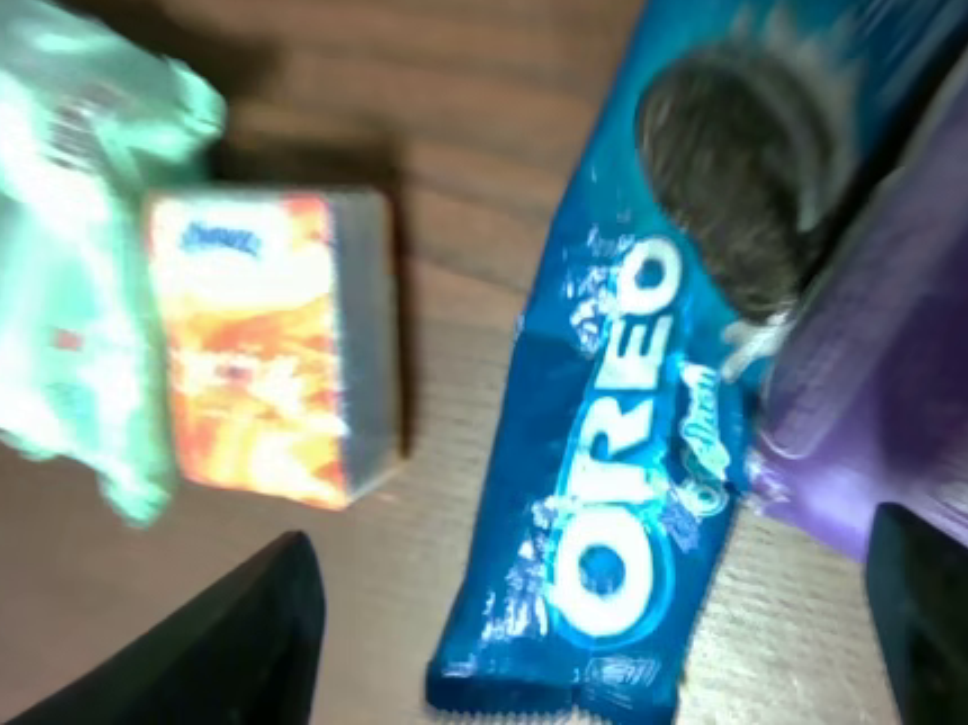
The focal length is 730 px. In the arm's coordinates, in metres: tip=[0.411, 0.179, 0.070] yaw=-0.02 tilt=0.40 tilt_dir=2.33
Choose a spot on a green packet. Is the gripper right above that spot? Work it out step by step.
Green packet: at (77, 120)
Going straight down, the gripper lands at: (672, 422)
Error right in the picture ≈ -0.131 m
Error up in the picture ≈ 0.067 m
Picture right, in the arm's axes = (cos(yaw), sin(yaw)) = (cos(-0.02), sin(-0.02)) = (1.000, -0.020)
Picture up, in the arm's axes = (-sin(yaw), cos(yaw)) = (0.020, 1.000)
Move = error right × picture right + error up × picture up = -0.131 × (1.000, -0.020) + 0.067 × (0.020, 1.000) = (-0.130, 0.070) m
New position = tip + move = (0.411, 0.179) + (-0.130, 0.070) = (0.281, 0.249) m
Length of the move = √((-0.130)² + 0.070²) = 0.148 m
Lined up (within 0.02 m)? 0.148 ≥ 0.02, so no
